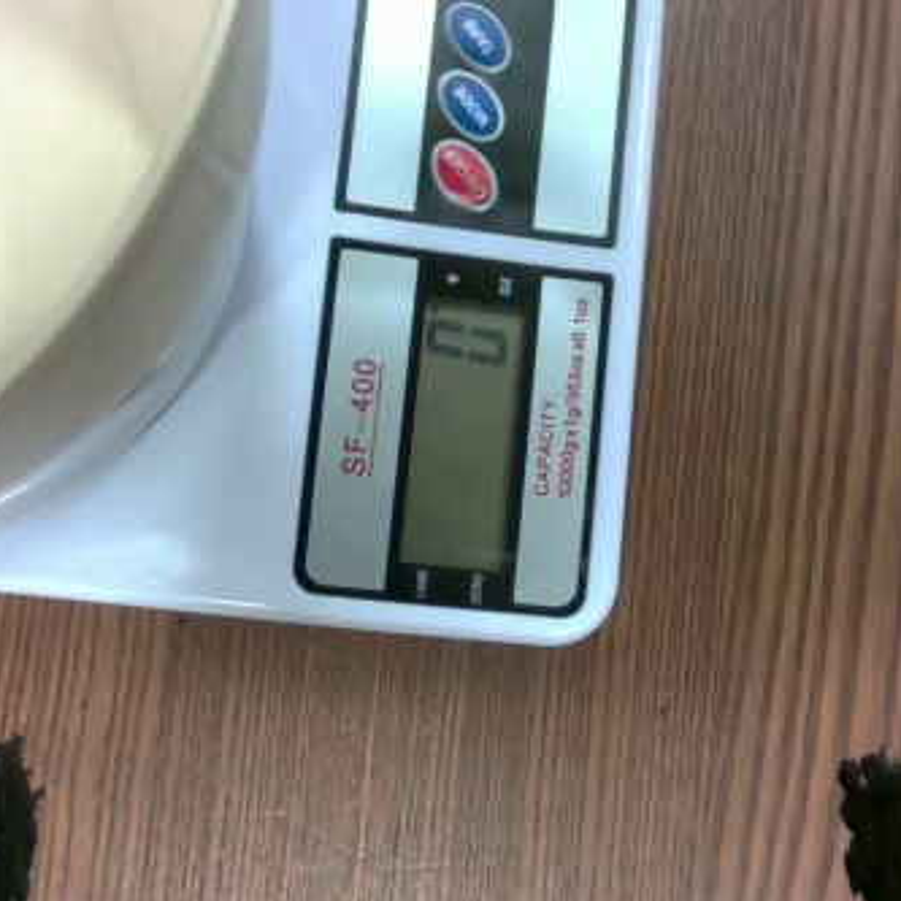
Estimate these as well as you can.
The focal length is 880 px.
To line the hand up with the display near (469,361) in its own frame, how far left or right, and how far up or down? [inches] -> 0.1 right / 0.8 up
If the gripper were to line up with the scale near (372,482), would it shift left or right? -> left
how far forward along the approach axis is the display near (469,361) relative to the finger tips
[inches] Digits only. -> 3.6
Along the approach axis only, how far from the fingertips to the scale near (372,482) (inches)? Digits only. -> 3.1
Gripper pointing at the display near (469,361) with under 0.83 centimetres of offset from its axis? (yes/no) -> No.
